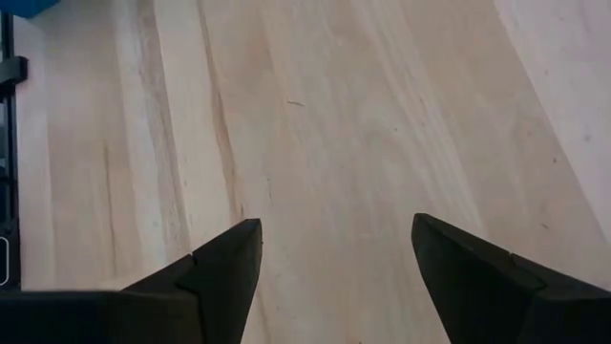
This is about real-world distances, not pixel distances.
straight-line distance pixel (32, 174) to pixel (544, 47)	0.417 m
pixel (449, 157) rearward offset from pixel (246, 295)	0.089 m
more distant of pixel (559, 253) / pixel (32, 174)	pixel (32, 174)
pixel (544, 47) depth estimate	0.169 m
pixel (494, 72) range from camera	0.176 m
